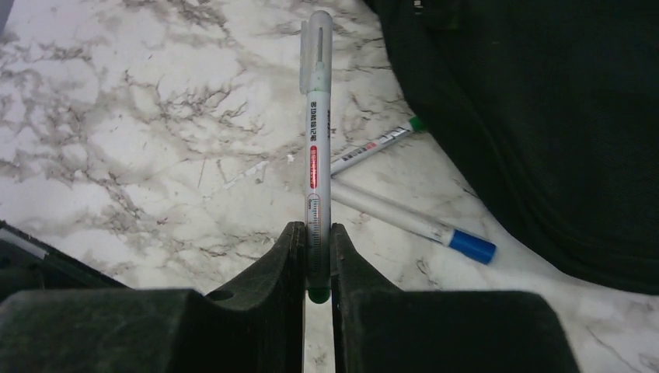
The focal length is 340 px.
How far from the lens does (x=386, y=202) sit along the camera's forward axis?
0.914ft

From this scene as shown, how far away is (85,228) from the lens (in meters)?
0.375

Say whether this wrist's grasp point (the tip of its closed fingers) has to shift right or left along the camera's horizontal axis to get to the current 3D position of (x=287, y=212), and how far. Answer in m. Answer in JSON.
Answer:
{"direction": "left", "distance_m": 0.035}

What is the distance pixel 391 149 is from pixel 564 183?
0.139 meters

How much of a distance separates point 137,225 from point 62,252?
0.111 m

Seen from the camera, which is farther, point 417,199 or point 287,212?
point 287,212

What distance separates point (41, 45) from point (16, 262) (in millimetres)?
278

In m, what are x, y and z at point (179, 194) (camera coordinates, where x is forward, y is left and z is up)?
(0.343, 0.155, -0.006)

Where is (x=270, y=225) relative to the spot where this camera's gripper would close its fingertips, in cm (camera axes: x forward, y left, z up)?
(16.0, 5.1, -1.5)

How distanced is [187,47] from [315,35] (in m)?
0.266

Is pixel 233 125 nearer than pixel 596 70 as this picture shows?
No

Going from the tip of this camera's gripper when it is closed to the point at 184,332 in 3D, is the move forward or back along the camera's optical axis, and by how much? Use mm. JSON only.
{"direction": "back", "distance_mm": 114}

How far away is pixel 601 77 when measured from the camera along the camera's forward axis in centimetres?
15.9

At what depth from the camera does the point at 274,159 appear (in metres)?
0.316

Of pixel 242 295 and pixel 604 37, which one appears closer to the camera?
pixel 242 295

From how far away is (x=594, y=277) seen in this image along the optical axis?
15.5cm

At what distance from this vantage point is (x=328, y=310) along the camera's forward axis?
0.284 m

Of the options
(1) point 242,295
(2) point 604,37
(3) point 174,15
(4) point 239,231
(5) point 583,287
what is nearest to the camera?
(1) point 242,295

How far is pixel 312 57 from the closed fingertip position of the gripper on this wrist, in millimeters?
81

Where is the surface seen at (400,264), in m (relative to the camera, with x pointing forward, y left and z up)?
(0.272, -0.056, -0.061)

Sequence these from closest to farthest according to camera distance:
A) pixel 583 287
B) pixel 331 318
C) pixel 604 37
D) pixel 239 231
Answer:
pixel 604 37
pixel 583 287
pixel 331 318
pixel 239 231

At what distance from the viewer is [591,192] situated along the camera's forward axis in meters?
0.168

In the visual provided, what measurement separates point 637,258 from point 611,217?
0.022 m

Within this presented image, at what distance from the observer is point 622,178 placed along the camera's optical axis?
162 mm

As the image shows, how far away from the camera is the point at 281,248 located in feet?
0.365

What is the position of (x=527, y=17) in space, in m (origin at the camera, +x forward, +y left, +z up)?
(0.164, -0.096, 0.084)

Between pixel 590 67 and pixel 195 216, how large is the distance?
0.325 metres
